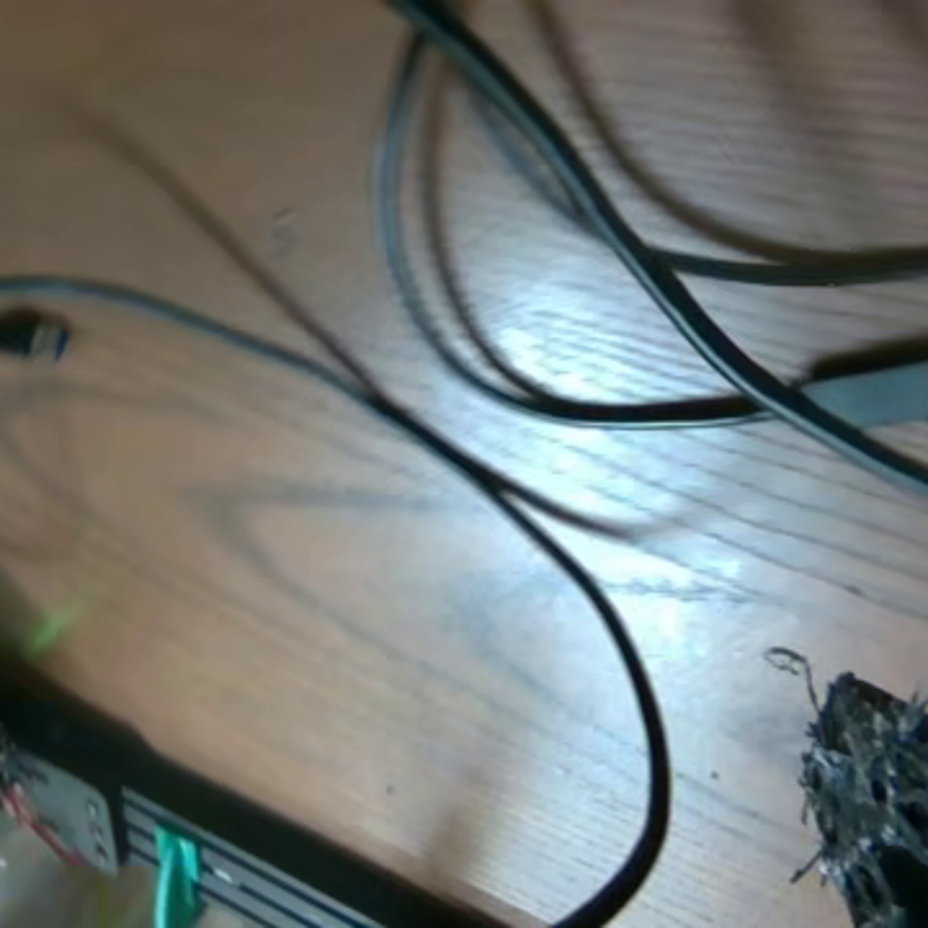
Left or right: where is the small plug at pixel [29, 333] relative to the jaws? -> left
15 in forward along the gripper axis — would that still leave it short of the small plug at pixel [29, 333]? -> no
